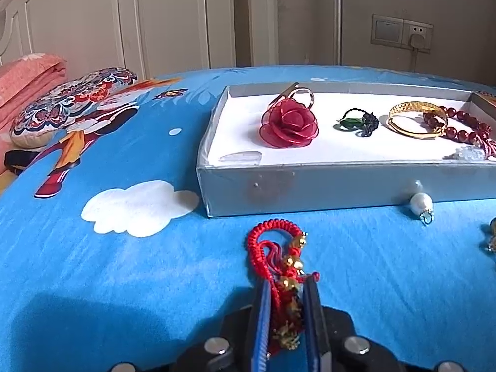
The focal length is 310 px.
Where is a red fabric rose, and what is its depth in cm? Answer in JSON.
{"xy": [289, 124], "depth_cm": 22.6}
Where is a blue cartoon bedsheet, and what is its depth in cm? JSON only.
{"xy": [96, 263], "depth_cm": 14.5}
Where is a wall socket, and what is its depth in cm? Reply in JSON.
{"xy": [388, 31], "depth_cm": 70.5}
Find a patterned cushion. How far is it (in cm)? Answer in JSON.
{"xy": [69, 100], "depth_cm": 51.3}
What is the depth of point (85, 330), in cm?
11.3
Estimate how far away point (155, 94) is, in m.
0.38
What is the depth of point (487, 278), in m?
0.13
